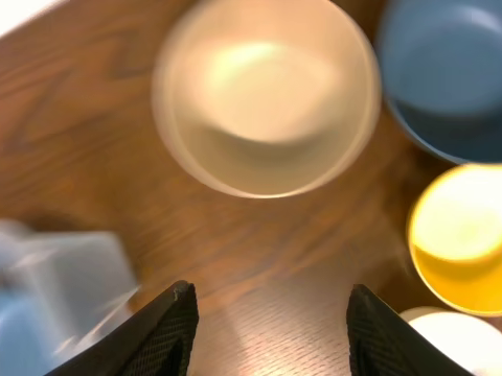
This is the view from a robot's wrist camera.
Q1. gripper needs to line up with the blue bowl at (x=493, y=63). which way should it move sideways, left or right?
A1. Right

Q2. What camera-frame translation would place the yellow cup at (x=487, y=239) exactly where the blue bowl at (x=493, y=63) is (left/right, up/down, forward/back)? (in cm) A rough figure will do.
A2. Right: 1 cm, up: 16 cm and forward: 0 cm

